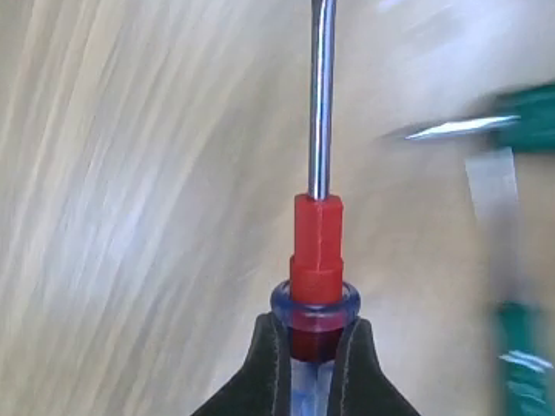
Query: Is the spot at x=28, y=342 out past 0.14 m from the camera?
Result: yes
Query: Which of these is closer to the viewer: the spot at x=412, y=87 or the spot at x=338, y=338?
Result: the spot at x=338, y=338
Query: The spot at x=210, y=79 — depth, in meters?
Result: 0.232 m
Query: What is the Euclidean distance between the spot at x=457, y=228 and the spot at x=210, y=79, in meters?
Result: 0.109 m
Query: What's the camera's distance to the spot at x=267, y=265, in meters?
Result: 0.239 m
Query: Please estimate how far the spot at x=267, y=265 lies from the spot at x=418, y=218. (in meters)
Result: 0.062 m
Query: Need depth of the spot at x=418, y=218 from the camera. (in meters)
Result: 0.230 m
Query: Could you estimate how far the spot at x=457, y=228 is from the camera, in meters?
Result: 0.230 m
